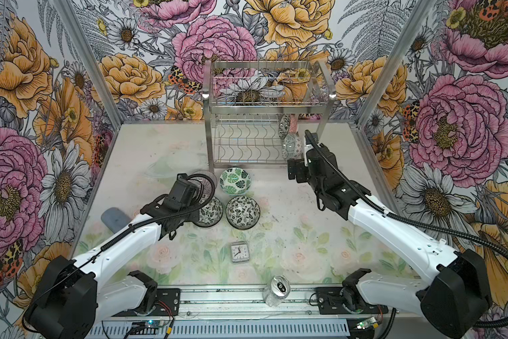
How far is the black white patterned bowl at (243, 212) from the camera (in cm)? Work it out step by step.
Actual size ~ 11.4 cm
Endpoints: (243, 195), (243, 229)
Size in the image = 229 - 195 = 34 px
Focal length ~ 250 px
Depth = focal length * actual size / size in the image = 250 * 11.4 / 34 = 83.8 cm
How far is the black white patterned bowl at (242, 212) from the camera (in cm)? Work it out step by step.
Actual size ~ 12.1 cm
Endpoints: (225, 212), (260, 212)
Size in the image = 260 - 225 = 35 px
Depth = focal length * actual size / size in the image = 250 * 12.1 / 35 = 86.4 cm
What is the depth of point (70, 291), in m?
0.461
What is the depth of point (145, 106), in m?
1.198
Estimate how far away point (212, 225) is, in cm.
84.5
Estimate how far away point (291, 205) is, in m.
0.962
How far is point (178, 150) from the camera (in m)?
1.118
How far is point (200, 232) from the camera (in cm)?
88.8
